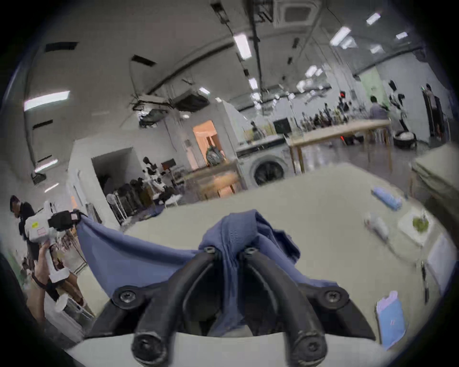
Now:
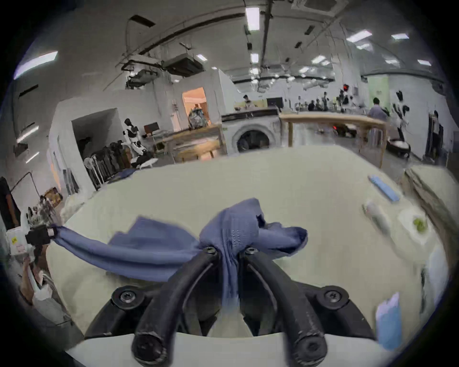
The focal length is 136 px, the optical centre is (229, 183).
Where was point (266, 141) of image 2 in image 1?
[280, 169]
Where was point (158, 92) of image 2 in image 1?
[170, 129]
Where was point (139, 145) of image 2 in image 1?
[159, 182]
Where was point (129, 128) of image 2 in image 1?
[148, 166]
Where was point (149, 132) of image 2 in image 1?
[167, 168]
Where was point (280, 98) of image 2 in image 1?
[286, 119]
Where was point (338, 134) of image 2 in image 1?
[347, 144]
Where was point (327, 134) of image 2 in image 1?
[336, 145]
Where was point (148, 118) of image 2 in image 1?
[165, 155]
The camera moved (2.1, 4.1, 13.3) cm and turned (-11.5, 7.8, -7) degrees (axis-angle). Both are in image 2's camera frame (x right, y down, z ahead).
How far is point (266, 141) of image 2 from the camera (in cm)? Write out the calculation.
Match in image 1: (280, 169)
Lens distortion: small
With the camera's turn undone = (280, 169) rotated by (11.5, -7.8, 7) degrees = (264, 147)
Shift in y = 147 - 141 = 6 px, too small to triangulate
Estimated depth ≈ 137.6 cm
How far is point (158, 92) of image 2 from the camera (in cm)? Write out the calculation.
Match in image 1: (170, 129)
Lens distortion: too large to triangulate
Estimated depth ≈ 475.5 cm
